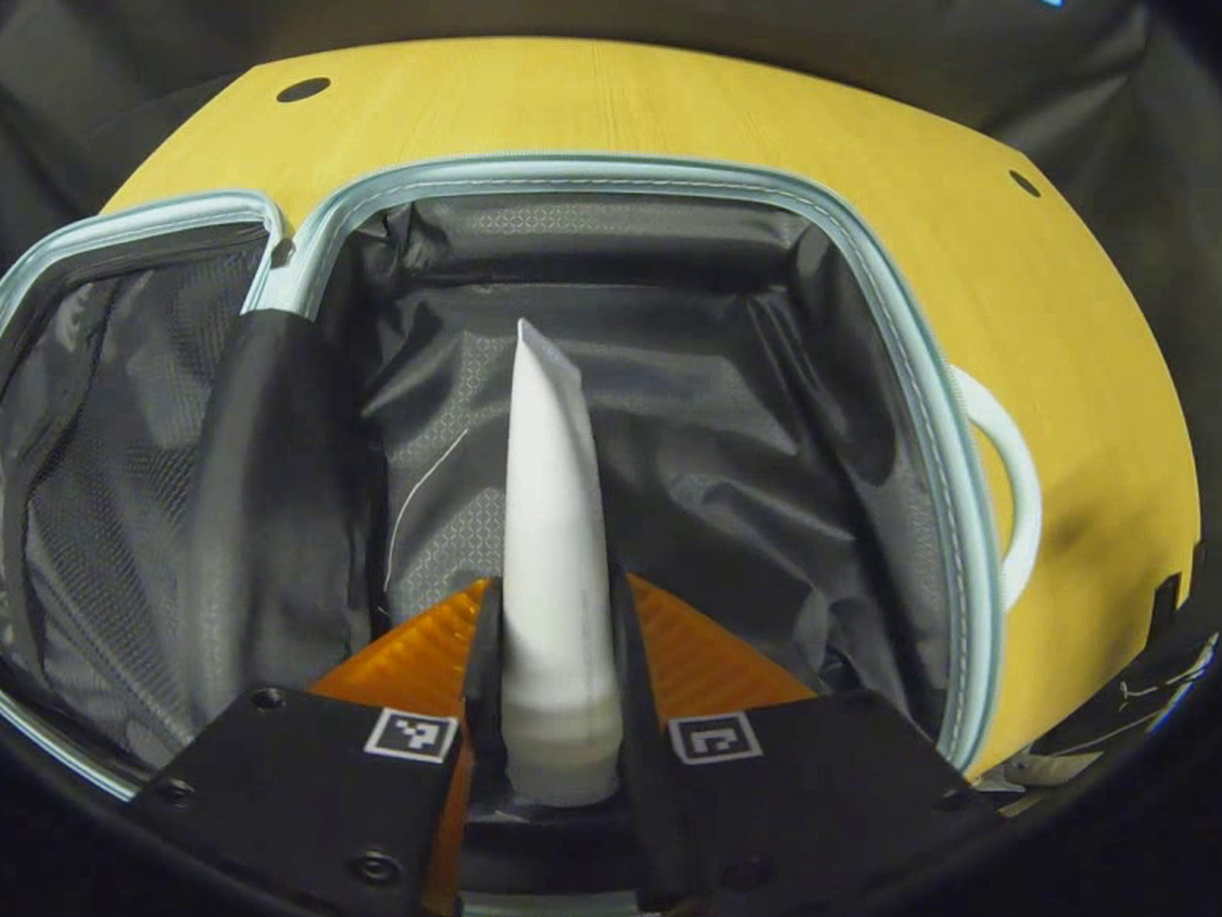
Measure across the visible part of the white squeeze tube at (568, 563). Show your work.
Real span ~ 2.6 cm
Edge pixels: (503, 563), (607, 563)
Span in the image = 607 - 503 = 104 px
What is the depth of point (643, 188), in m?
0.185
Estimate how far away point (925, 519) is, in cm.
13.5
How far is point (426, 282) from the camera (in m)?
0.209
